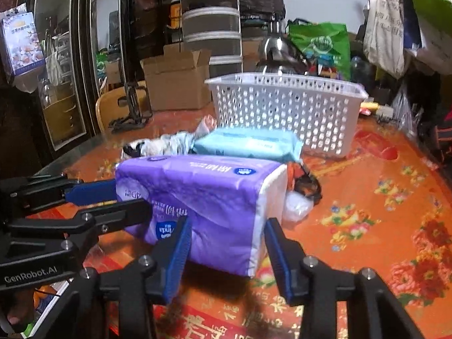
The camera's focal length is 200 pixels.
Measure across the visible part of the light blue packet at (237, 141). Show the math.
Real size ≈ 14.2 cm
Edge pixels: (202, 138), (301, 148)
Size in pixels = √((301 − 202)² + (148 − 138)²) = 100 px
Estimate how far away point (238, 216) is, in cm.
10.3
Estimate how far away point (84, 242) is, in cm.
8.2
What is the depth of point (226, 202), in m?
0.106
